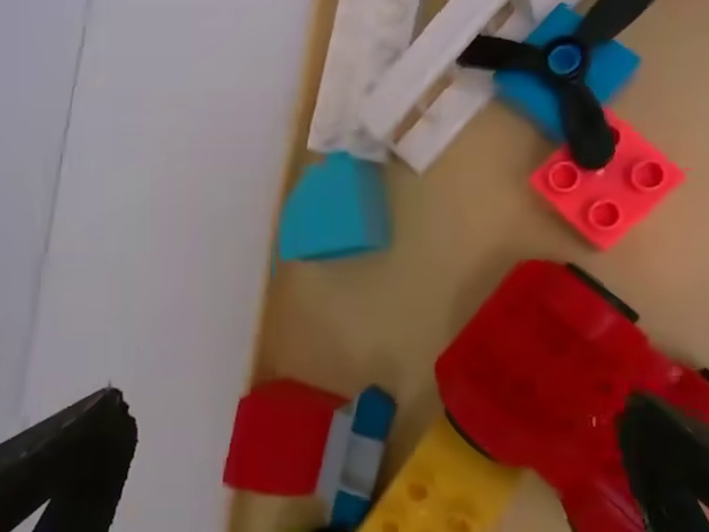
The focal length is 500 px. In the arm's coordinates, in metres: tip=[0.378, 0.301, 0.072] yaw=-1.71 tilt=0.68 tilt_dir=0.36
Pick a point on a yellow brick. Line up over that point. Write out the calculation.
Yellow brick: at (441, 491)
Going straight down, the gripper lands at: (451, 370)
Gap right in the image ≈ -0.005 m
Gap up in the image ≈ -0.040 m
Image right, in the arm's axes = (cos(yaw), sin(yaw)) = (cos(-1.71), sin(-1.71)) = (-0.139, -0.990)
Image up, in the arm's axes = (-sin(yaw), cos(yaw)) = (0.990, -0.139)
Move = gap right × image right + gap up × image up = -0.005 × (-0.139, -0.990) + (-0.040) × (0.990, -0.139) = (-0.039, 0.011) m
Target = tip + move = (0.378, 0.301) + (-0.039, 0.011) = (0.339, 0.312) m
Distance to move = √((-0.039)² + 0.011²) = 0.041 m
Lined up before moving (within 0.02 m)? 0.041 ≥ 0.02, so no
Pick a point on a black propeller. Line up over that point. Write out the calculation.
Black propeller: at (569, 57)
Going straight down, the gripper lands at: (451, 370)
Gap right in the image ≈ 0.040 m
Gap up in the image ≈ 0.096 m
Image right, in the arm's axes = (cos(yaw), sin(yaw)) = (cos(-1.71), sin(-1.71)) = (-0.139, -0.990)
Image up, in the arm's axes = (-sin(yaw), cos(yaw)) = (0.990, -0.139)
Move = gap right × image right + gap up × image up = 0.040 × (-0.139, -0.990) + 0.096 × (0.990, -0.139) = (0.089, -0.053) m
Target = tip + move = (0.378, 0.301) + (0.089, -0.053) = (0.467, 0.248) m
Distance to move = √(0.089² + (-0.053)²) = 0.104 m
Lined up before moving (within 0.02 m)? 0.104 ≥ 0.02, so no
